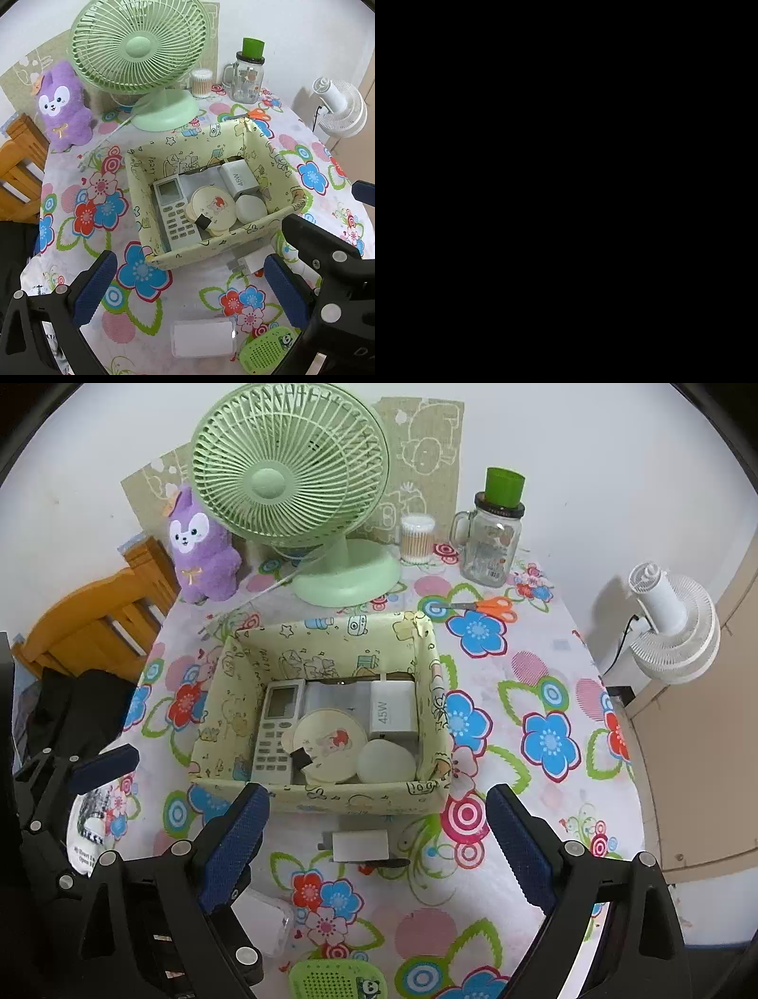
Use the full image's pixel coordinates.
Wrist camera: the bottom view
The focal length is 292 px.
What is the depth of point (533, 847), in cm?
7.0
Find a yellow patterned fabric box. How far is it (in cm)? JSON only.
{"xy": [332, 802], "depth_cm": 18.6}
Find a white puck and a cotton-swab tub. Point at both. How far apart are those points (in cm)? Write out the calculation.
White puck: pixel (386, 762), depth ≈ 25.5 cm
Cotton-swab tub: pixel (417, 537), depth ≈ 39.2 cm
Difference in the image plane ≈ 31.5 cm
Depth difference = 39.2 − 25.5 = 13.7 cm
Straight-line distance = √(difference in the image plane² + depth difference²) = √(31.5² + 13.7²) = 34.4 cm
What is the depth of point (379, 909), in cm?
21.7
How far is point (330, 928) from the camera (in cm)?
20.8
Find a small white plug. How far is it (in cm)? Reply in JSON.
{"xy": [361, 845], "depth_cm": 21.6}
